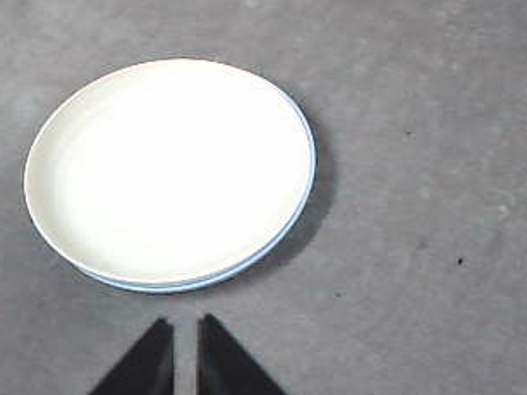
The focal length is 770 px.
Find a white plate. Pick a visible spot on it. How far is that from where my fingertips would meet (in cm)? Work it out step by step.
Where the fingertips would meet: pixel (188, 343), depth ≈ 12.3 cm
White plate: pixel (170, 172), depth ≈ 56.5 cm
Ahead = object depth - fingertip depth = 56.5 - 12.3 = 44.2 cm
Right of the fingertips ≈ -0.9 cm
Down from the fingertips ≈ -1.8 cm
Straight-line distance = √(ahead² + right² + down²) = √(44.2² + (-0.9)² + (-1.8)²) = 44.2 cm
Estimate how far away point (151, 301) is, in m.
0.516
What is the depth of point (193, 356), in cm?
48.5
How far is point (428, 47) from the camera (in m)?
0.596
